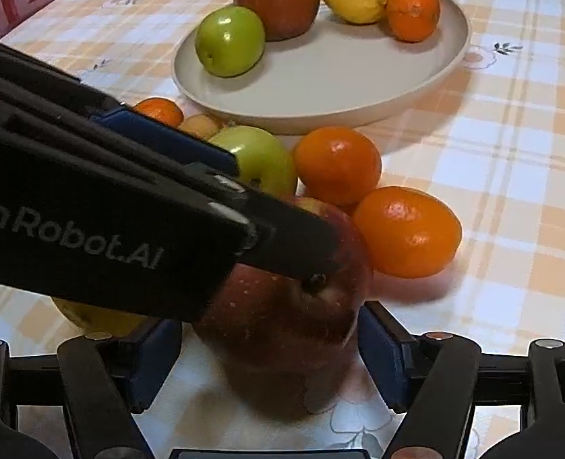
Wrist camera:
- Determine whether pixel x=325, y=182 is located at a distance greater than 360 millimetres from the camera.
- No.
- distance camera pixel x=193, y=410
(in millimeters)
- About 183 millimetres.
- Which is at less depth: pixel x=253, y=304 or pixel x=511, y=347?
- Pixel x=253, y=304.
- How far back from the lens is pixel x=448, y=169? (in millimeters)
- About 240 millimetres.
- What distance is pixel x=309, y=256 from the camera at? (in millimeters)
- About 130 millimetres.
